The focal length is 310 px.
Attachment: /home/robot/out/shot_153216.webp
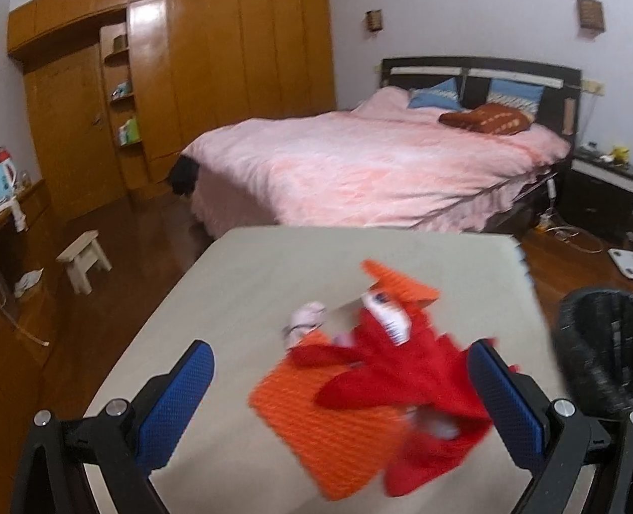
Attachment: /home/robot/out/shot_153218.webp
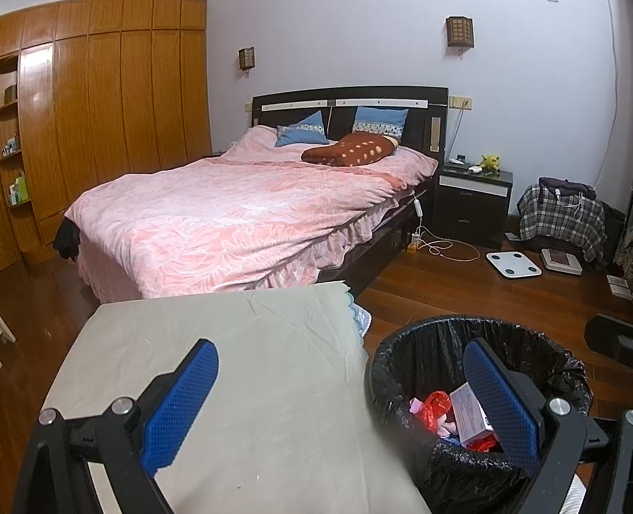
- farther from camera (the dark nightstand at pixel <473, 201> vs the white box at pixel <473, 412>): the dark nightstand
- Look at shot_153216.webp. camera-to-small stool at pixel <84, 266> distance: 144 cm
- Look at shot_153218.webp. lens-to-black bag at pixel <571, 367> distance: 33 cm
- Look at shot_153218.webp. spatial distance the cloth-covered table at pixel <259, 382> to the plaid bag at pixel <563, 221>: 201 cm
